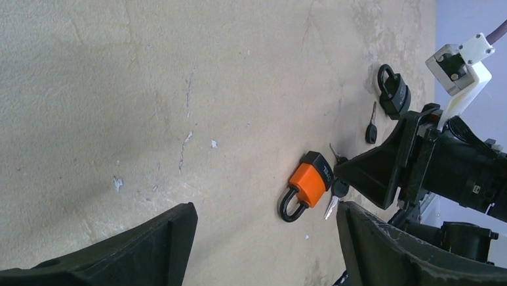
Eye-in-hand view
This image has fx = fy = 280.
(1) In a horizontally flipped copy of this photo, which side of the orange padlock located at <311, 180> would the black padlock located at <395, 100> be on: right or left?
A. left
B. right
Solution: A
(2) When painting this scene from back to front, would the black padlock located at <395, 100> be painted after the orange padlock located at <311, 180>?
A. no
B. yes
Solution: A
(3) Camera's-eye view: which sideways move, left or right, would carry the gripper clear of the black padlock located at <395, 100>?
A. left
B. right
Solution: A
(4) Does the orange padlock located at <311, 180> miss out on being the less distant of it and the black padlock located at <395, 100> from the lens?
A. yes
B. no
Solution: B
